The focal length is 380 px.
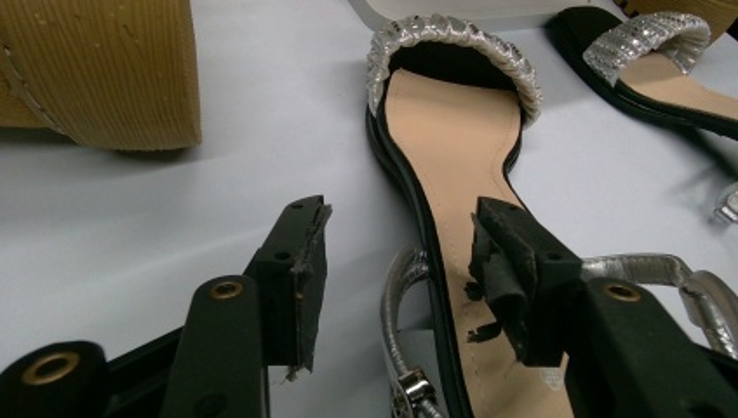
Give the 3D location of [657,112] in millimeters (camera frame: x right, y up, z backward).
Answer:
(201, 68, -262)

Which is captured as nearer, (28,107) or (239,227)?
(28,107)

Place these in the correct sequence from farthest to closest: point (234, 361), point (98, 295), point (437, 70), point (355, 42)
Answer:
point (355, 42) > point (437, 70) > point (98, 295) > point (234, 361)

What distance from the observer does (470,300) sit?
9.8 cm

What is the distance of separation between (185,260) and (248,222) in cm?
2.7

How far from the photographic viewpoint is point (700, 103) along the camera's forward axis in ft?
0.87

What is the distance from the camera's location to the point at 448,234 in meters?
0.12

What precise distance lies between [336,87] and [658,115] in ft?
0.75

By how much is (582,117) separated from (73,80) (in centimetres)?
27.3

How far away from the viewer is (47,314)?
11.7 centimetres

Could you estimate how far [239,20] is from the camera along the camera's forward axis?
20.9 centimetres

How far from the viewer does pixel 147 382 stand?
64 millimetres

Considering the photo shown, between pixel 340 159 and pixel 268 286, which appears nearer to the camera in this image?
pixel 268 286

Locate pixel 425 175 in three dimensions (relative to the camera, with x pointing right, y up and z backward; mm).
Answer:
(23, 14, -155)

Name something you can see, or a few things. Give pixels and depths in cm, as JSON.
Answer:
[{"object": "tan insole", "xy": [453, 131], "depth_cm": 18.7}]

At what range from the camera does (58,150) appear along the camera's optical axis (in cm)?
14.4

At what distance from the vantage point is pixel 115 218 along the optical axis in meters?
0.14

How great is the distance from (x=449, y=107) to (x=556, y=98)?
108 mm
